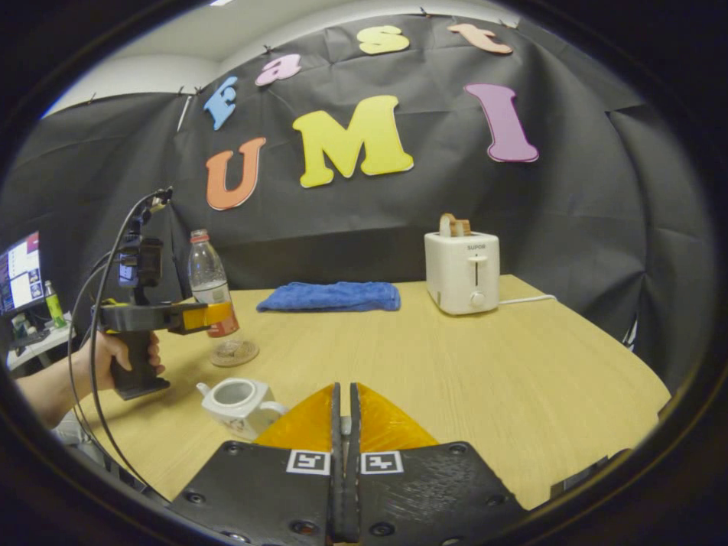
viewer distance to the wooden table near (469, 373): 26.4 cm.
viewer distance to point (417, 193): 61.9 cm.
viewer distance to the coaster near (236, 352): 36.1 cm.
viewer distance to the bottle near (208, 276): 31.4 cm.
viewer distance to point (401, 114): 56.8 cm.
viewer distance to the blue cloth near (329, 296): 59.7 cm.
